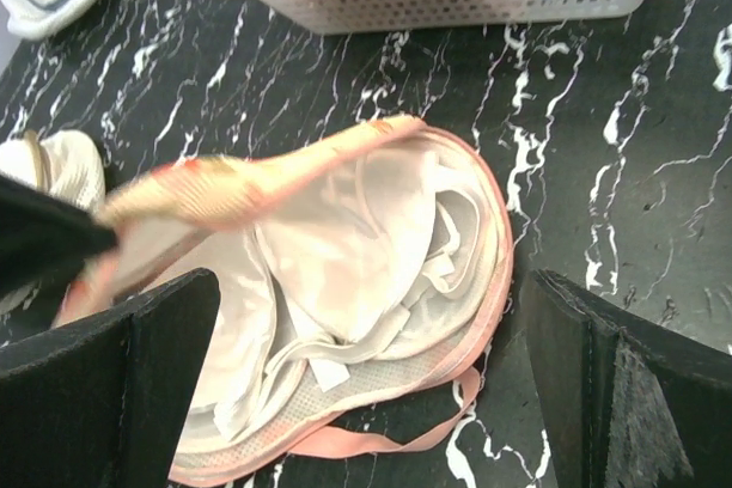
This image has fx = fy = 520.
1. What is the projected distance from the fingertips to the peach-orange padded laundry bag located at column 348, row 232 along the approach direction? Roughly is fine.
5 inches
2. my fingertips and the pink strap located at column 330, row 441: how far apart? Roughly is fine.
9 inches
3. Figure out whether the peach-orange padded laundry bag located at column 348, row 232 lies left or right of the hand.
left
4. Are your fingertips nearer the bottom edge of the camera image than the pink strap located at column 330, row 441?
no
